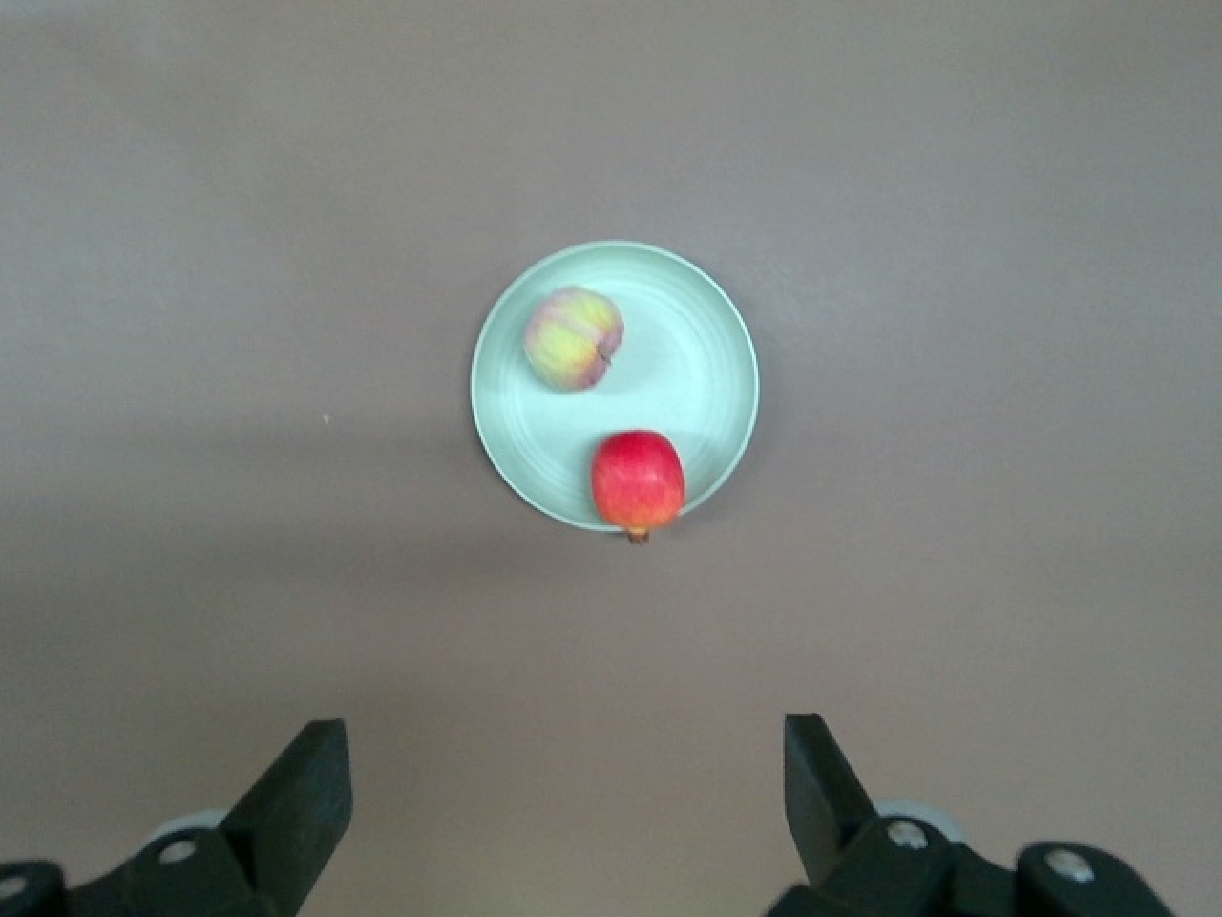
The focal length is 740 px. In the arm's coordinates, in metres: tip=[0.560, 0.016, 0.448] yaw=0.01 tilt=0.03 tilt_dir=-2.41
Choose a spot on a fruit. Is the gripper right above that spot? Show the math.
Fruit: at (634, 469)
Spot straight below the gripper: (606, 472)
Offset right in the picture ~ 0.020 m
Offset up in the picture ~ 0.003 m
Picture right, in the arm's axes = (cos(yaw), sin(yaw)) = (cos(0.01), sin(0.01)) = (1.000, 0.010)
Picture up, in the arm's axes = (-sin(yaw), cos(yaw)) = (-0.010, 1.000)
Move = offset right * picture right + offset up * picture up = 0.020 * (1.000, 0.010) + 0.003 * (-0.010, 1.000) = (0.020, 0.003) m
Target = tip + move = (0.560, 0.016) + (0.020, 0.003) = (0.580, 0.019) m
Length of the move = sqrt(0.020**2 + 0.003**2) = 0.02022 m
Lined up (within 0.02 m)? 0.02022 >= 0.02, so no
